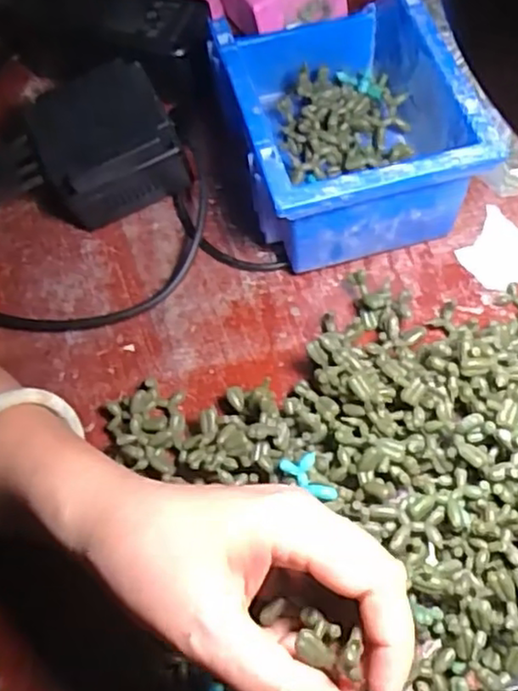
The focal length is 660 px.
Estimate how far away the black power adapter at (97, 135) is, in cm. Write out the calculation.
Endpoints: (73, 79), (135, 212)
Physical size ≈ 9.1 cm
Apparent size = √((135 - 73)² + (212 - 79)²) = 147 px
Distance = focal length × physical size / apparent size = 660 × 9.1 / 147 = 40.9 cm
